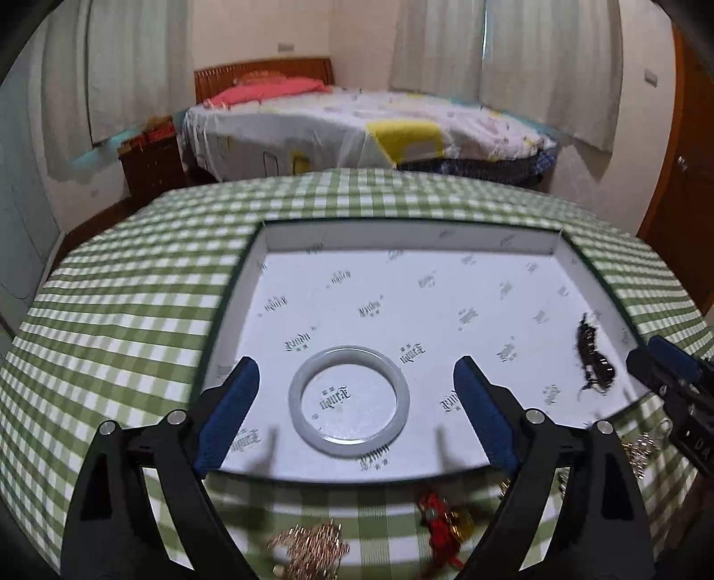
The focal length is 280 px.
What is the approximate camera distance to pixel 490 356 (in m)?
0.172

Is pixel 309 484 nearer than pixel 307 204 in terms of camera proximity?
Yes

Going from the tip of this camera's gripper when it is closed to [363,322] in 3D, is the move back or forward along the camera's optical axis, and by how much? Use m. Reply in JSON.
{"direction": "forward", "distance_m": 0.065}

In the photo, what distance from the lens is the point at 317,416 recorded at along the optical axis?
0.143 metres

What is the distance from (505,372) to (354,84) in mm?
2709

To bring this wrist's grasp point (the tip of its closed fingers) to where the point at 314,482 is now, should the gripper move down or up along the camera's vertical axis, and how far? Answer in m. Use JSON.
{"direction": "down", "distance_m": 0.065}

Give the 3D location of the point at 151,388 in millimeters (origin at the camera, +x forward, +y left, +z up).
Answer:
(145, 146, -71)

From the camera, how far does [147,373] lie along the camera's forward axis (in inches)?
5.99

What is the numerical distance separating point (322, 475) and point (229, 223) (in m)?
0.290

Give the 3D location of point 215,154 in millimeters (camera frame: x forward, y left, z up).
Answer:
(1158, 727, 685)

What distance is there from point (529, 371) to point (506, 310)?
0.194 ft

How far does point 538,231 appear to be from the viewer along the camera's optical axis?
0.250m

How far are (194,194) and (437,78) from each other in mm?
1783

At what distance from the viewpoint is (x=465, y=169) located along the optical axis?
0.677m

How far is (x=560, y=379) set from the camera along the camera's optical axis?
0.153 metres

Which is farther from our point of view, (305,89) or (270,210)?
(305,89)

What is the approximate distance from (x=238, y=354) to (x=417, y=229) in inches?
7.35

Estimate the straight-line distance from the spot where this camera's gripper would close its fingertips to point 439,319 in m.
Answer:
0.092

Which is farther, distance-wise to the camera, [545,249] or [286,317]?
[545,249]

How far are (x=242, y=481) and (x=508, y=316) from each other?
219 millimetres

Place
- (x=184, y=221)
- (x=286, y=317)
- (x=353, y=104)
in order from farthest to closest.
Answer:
(x=353, y=104) → (x=184, y=221) → (x=286, y=317)

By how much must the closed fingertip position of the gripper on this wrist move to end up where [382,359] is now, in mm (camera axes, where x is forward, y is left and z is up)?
(32, -16, -9)

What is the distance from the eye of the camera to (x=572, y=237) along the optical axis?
1.015 ft

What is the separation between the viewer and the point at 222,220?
0.309 metres

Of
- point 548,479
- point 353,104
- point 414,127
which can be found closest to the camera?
point 548,479

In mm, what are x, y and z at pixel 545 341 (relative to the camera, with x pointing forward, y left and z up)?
(179, -150, -43)

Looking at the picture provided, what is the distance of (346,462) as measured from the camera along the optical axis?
12.3 centimetres
